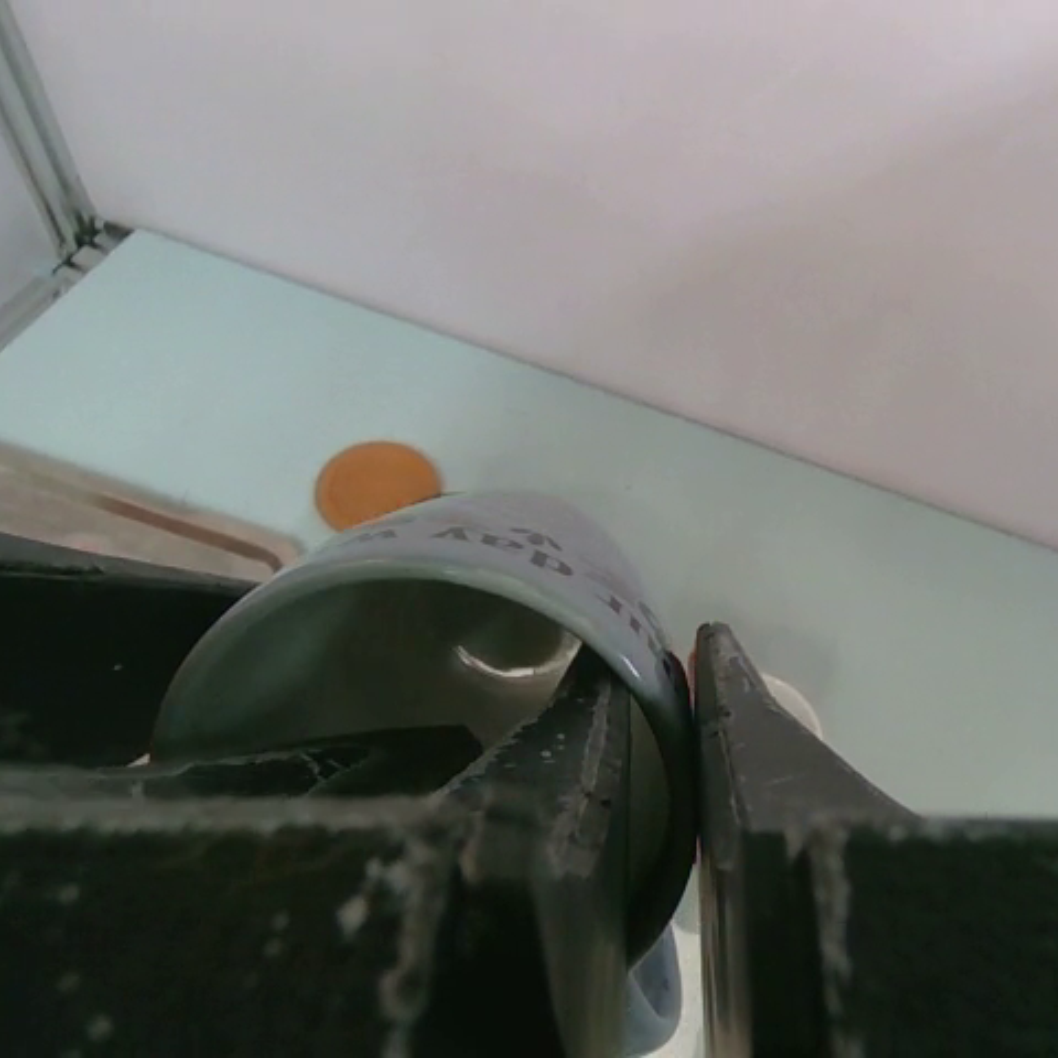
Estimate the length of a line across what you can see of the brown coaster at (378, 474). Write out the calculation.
Real size ≈ 8.6 cm
Edges: (316, 499), (426, 460)
Size in pixels = √((426 - 316)² + (499 - 460)²) = 117 px
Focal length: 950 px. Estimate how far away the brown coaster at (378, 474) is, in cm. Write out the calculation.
Depth = focal length × real size / size in pixels = 950 × 8.6 / 117 = 69.8 cm
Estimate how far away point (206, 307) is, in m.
0.800
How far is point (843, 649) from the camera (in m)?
0.701
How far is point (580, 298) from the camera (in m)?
0.744
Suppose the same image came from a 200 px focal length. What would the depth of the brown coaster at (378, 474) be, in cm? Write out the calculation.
Depth = focal length × real size / size in pixels = 200 × 8.6 / 117 = 14.7 cm
